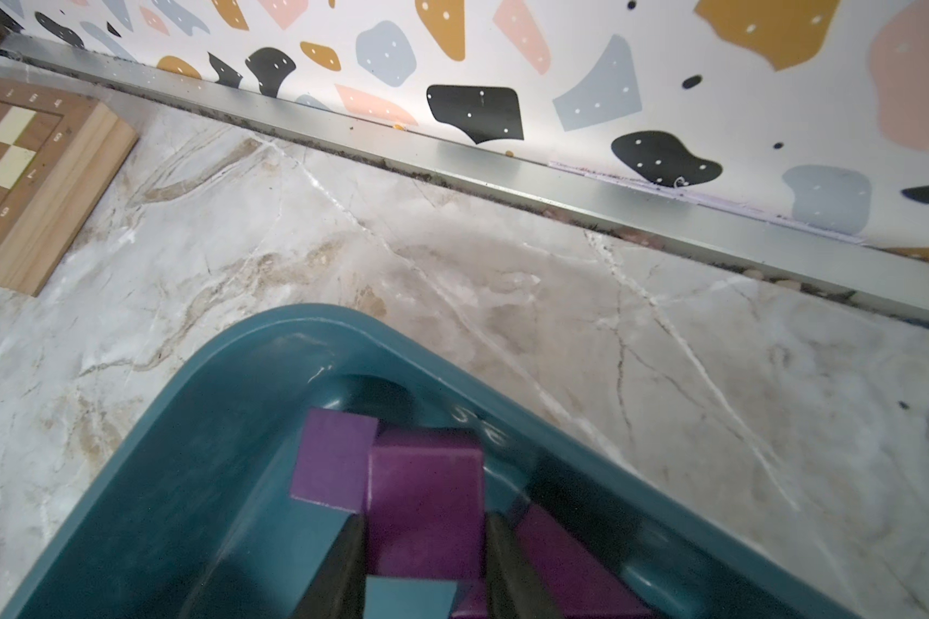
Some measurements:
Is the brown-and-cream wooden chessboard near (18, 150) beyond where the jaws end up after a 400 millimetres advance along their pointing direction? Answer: no
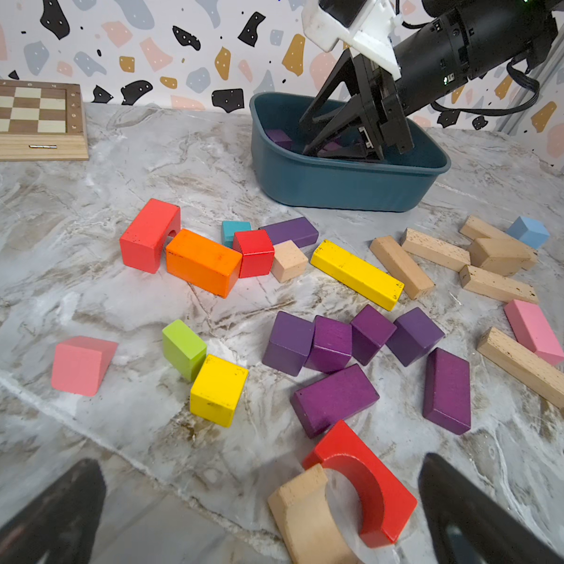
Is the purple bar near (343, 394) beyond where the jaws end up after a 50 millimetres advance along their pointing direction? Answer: yes
